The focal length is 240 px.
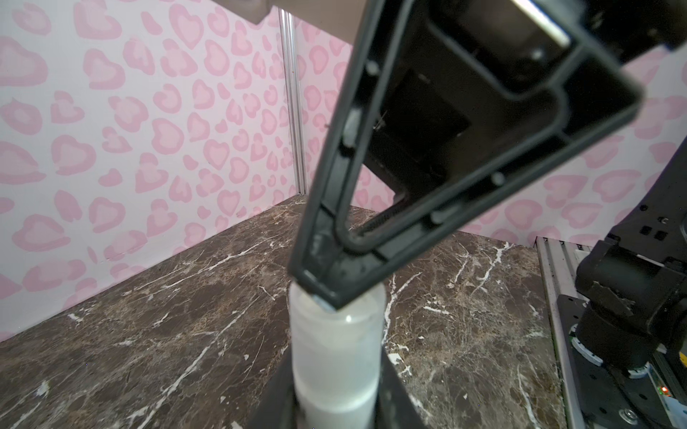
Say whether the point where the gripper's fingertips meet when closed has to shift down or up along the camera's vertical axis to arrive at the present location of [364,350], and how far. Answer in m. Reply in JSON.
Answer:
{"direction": "up", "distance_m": 0.020}

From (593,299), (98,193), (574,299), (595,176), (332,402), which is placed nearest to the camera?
(332,402)

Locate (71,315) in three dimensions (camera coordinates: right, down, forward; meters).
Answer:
(-0.450, 0.164, 0.411)

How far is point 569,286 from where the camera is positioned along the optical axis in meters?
0.43

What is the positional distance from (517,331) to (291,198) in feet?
2.27

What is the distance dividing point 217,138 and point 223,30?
0.813 ft

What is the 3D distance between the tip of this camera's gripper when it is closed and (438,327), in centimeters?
33.4

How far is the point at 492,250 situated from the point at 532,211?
151 millimetres

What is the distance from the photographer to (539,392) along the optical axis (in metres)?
0.28

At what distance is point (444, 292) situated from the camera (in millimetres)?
426

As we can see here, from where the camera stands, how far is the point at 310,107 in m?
0.81

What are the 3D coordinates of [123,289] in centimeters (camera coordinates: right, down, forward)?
(-41.0, 13.7, 46.7)

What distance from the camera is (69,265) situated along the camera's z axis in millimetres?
447

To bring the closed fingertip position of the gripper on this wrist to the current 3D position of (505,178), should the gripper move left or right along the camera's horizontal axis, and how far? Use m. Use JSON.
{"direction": "right", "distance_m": 0.041}

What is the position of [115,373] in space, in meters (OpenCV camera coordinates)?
(-0.291, 0.199, 0.320)

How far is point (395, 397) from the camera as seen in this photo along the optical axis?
6.5cm

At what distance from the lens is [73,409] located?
284 millimetres

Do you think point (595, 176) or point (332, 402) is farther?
point (595, 176)

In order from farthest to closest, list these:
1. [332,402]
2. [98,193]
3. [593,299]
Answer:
[98,193]
[593,299]
[332,402]

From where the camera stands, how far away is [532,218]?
0.58 metres

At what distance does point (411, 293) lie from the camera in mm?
429

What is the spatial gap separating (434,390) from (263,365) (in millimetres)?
218

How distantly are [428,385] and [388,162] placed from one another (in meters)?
0.30

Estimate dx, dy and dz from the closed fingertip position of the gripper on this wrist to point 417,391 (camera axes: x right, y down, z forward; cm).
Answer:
(10.1, 14.8, 19.4)

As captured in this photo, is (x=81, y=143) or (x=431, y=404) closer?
(x=431, y=404)

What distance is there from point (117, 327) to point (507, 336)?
60.3cm
